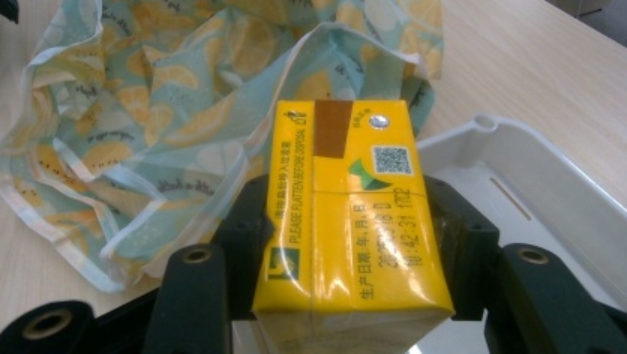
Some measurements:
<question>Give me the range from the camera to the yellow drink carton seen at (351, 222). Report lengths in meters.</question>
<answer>0.079</answer>
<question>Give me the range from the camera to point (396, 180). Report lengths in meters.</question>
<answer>0.085</answer>
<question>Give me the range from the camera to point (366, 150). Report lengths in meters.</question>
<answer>0.091</answer>
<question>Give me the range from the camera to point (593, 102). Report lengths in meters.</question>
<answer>0.273</answer>
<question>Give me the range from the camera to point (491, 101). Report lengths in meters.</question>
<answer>0.270</answer>
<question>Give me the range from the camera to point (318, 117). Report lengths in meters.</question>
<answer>0.098</answer>
